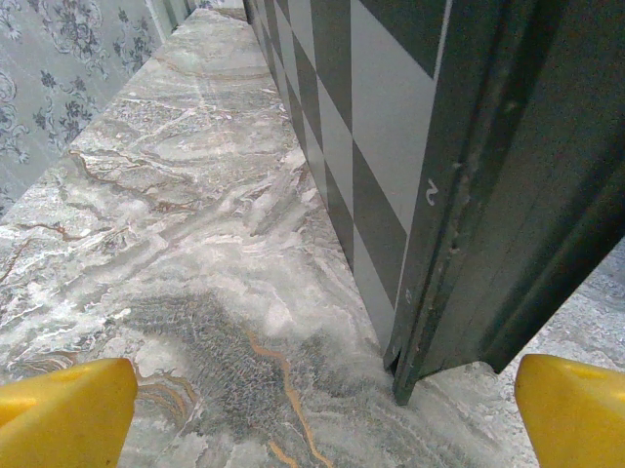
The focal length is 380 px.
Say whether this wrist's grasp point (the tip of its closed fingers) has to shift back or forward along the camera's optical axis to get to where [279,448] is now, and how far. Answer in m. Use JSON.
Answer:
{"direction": "forward", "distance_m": 0.045}

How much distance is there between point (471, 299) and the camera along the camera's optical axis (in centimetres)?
9.4

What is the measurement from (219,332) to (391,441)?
82 mm

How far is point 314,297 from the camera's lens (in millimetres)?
174

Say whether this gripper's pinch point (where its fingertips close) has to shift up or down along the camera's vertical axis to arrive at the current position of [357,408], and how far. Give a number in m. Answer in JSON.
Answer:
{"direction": "down", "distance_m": 0.030}

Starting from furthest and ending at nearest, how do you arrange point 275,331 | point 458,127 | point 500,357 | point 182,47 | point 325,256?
point 182,47 > point 325,256 > point 275,331 > point 500,357 > point 458,127

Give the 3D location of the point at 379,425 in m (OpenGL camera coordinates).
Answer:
(0.023, -0.070, -0.139)

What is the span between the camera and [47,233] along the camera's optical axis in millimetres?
213

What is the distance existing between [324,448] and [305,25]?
0.494ft

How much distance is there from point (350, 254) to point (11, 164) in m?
0.27

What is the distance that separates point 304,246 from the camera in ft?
0.63

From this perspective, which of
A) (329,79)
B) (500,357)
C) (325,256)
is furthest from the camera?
(325,256)

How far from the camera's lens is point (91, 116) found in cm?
34.7

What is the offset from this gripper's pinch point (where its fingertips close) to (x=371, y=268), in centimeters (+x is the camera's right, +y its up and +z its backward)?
(1.7, 2.3, -3.9)

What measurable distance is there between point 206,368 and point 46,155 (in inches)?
10.14

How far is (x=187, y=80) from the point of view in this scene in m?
0.30

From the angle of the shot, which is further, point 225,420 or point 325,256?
point 325,256

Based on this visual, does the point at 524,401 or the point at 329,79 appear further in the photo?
the point at 329,79

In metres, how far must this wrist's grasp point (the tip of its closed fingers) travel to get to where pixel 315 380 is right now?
0.06

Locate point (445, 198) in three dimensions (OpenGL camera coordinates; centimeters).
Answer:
(2.0, 0.6, -6.1)

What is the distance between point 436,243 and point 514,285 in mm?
39

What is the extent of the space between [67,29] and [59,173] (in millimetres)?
151

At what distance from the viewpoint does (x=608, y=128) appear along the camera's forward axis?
0.184 ft

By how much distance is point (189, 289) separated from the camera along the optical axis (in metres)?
0.18

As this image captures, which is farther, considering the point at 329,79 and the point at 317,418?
the point at 317,418

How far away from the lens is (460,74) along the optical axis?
0.158ft

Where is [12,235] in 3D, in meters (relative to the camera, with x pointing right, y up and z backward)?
(-0.173, -0.001, -0.215)
